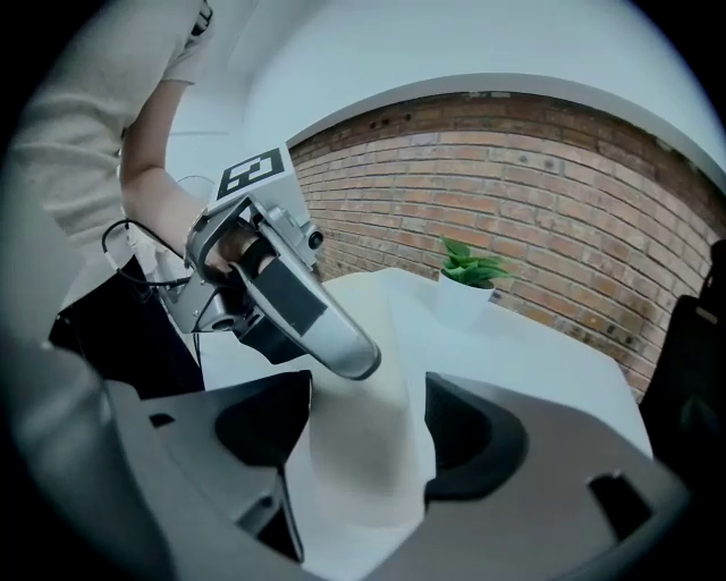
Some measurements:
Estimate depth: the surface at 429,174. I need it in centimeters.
56.8 centimetres
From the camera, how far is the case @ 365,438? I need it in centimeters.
13.7 centimetres
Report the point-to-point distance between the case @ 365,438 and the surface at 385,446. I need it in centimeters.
2.0 centimetres
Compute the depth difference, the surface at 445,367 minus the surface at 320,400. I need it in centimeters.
5.9 centimetres
